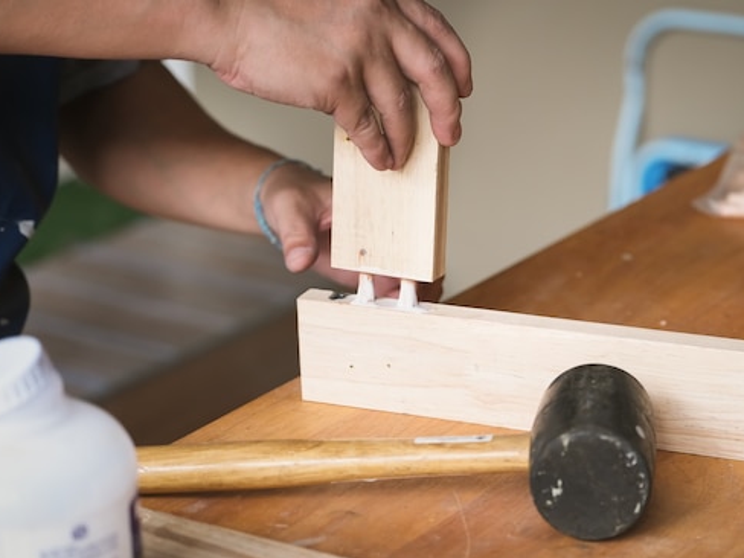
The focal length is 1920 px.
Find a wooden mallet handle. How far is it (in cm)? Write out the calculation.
Position in the image: (320, 462)
Endpoints: (141, 471), (528, 450)
Size in the image = sqrt((528 - 141)**2 + (471 - 450)**2) = 388 px
Physical size ~ 21.2 cm
Distance = focal length * physical size / size in the image = 1920 * 21.2 / 388 = 104.9 cm
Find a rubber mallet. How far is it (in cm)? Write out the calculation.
Position in the image: (558, 456)
Endpoints: (142, 470), (654, 447)
Size in the image = sqrt((654 - 142)**2 + (470 - 447)**2) = 513 px
Physical size ~ 27.4 cm
Distance = focal length * physical size / size in the image = 1920 * 27.4 / 513 = 102.5 cm
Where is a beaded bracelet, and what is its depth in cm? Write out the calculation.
Position in the image: (259, 197)
Endpoints: (262, 232), (284, 159)
Size in the image = sqrt((284 - 262)**2 + (232 - 159)**2) = 76 px
Physical size ~ 5.3 cm
Distance = focal length * physical size / size in the image = 1920 * 5.3 / 76 = 133.9 cm
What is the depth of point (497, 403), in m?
1.143
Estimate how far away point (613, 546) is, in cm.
101.6
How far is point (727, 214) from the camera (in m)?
1.489
